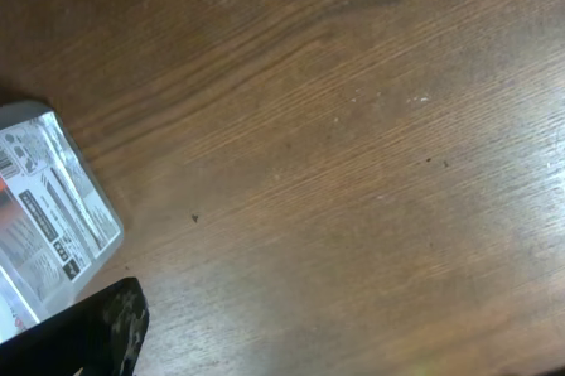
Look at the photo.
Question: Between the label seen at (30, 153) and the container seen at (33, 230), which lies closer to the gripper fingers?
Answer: the container

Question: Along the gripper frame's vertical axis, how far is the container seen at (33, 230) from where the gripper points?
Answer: down: 5.2 cm

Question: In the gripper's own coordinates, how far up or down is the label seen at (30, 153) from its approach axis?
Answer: down: 2.5 cm

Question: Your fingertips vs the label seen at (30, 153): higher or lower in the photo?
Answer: lower

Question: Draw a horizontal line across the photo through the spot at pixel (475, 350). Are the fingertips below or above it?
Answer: above

